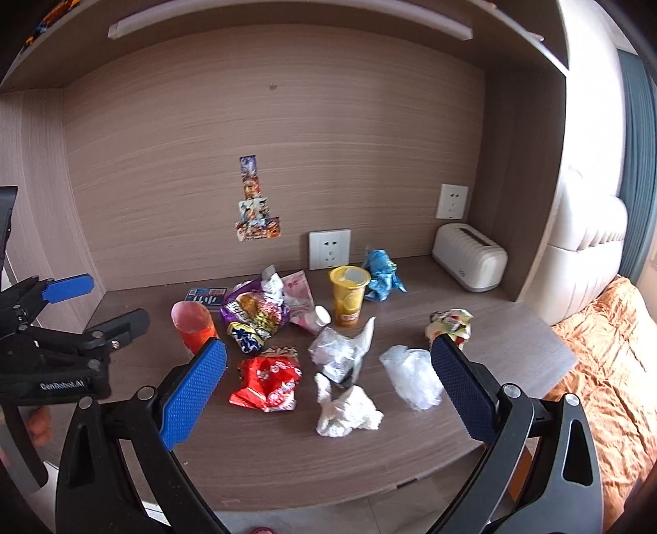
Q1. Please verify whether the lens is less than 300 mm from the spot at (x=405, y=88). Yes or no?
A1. No

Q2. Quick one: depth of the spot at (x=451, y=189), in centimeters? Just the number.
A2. 51.1

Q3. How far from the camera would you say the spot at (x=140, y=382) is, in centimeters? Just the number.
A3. 26.4

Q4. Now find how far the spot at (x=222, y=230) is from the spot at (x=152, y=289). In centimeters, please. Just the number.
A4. 21.6

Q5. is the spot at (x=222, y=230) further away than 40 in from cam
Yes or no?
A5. No

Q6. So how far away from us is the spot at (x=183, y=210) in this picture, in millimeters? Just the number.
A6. 404

